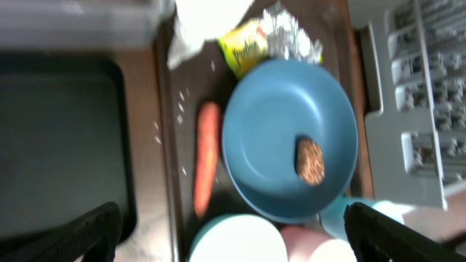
Estimate the offset from the camera to the carrot in inches, expressed along x right, y down, z forward. -> (-1.2, -0.5, 11.0)
